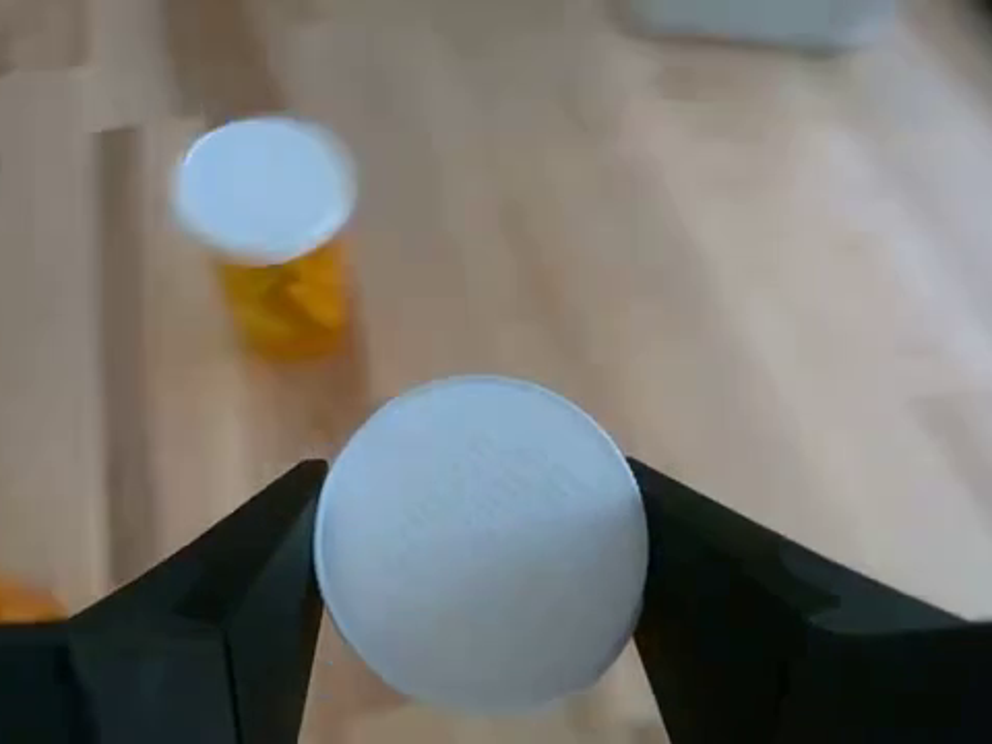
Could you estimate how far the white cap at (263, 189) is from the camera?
Approx. 0.177 meters.
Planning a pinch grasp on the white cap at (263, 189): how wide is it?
Approx. 0.047 meters.
